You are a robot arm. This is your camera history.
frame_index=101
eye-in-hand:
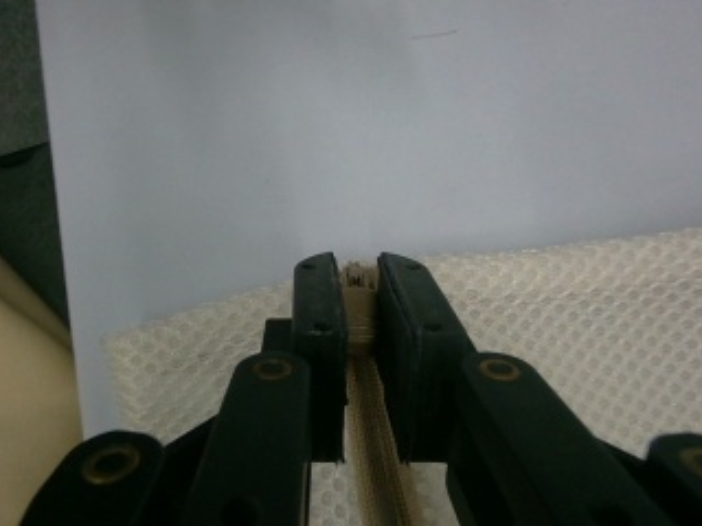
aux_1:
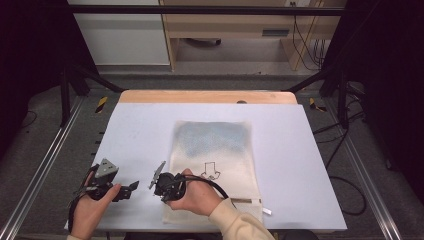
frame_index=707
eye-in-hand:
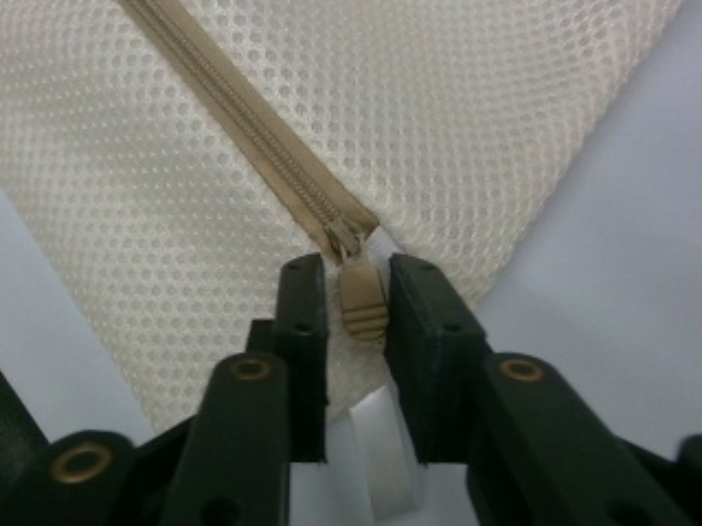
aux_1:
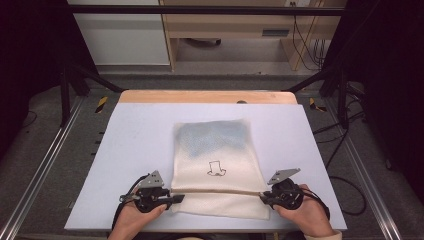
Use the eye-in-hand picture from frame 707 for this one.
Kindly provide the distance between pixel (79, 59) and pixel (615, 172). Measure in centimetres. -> 14.6
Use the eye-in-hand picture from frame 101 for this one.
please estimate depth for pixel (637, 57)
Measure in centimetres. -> 14.6
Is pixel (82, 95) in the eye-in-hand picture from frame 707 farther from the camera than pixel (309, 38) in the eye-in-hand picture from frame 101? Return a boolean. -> false
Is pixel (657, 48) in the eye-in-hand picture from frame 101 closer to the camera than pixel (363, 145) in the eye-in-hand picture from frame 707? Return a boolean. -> false
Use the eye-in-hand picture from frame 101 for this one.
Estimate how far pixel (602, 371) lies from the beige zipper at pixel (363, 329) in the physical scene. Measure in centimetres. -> 6.2
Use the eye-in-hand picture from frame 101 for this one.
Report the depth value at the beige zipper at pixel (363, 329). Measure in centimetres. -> 9.6
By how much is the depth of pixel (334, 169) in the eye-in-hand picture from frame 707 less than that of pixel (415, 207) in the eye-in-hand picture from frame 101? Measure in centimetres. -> 3.3
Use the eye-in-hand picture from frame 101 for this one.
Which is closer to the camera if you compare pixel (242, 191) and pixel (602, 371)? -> pixel (602, 371)
